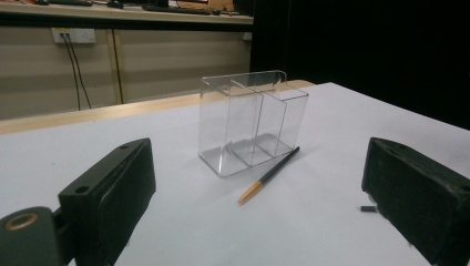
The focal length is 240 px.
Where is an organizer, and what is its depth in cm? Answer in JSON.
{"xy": [252, 108], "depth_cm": 25.0}
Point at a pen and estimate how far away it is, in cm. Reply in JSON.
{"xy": [258, 185], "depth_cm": 26.4}
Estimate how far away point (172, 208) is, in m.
0.23
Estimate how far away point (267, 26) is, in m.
1.42
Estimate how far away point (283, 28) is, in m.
1.48
